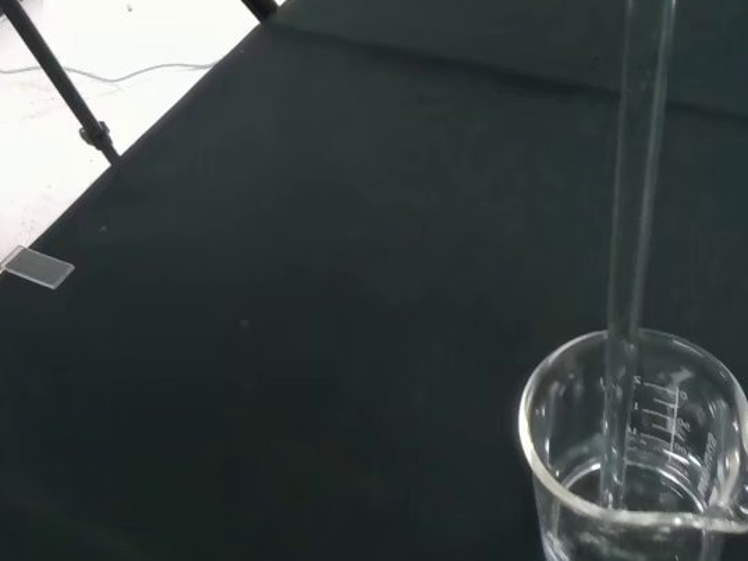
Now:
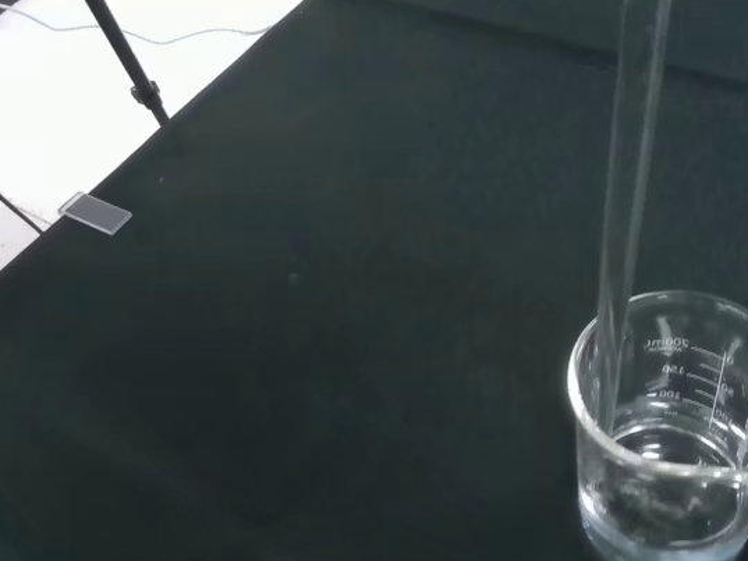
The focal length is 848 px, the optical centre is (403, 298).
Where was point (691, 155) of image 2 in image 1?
[638, 179]
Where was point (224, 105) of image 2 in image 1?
[166, 149]
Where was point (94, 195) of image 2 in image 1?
[34, 249]
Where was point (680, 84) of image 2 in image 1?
[623, 107]
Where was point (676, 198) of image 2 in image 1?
[625, 223]
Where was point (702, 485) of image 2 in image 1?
[663, 530]
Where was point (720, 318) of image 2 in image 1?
[672, 353]
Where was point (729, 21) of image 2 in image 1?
[668, 42]
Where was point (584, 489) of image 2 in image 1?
[545, 533]
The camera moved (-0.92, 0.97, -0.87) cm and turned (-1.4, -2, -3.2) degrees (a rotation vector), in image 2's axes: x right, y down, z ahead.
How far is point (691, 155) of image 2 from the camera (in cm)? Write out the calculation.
Same point in image 1: (638, 179)
Lens distortion: small
Corrected for the turn = (638, 179) rotated by (1.4, 2, 3.2) degrees = (678, 171)
Shift in y = 171 − 155 = 16 px
Pixels from centre = 171 − 298 = -127 px
Depth = (focal length × move down − pixels from centre × move ahead) / shift = (848 × 0.97 − (-127) × (-0.87)) / 16 = (822.56 − 110.49) / 16 = 712.07 / 16 = 44.5 cm
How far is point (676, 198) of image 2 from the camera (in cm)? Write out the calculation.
Same point in image 1: (625, 223)
Lens distortion: small
Corrected for the turn = (625, 223) rotated by (1.4, 2, 3.2) degrees = (662, 215)
Shift in y = 215 − 198 = 17 px
Pixels from centre = 215 − 298 = -83 px
Depth = (focal length × move down − pixels from centre × move ahead) / shift = (848 × 0.97 − (-83) × (-0.87)) / 17 = (822.56 − 72.21) / 17 = 750.35 / 17 = 44.1 cm
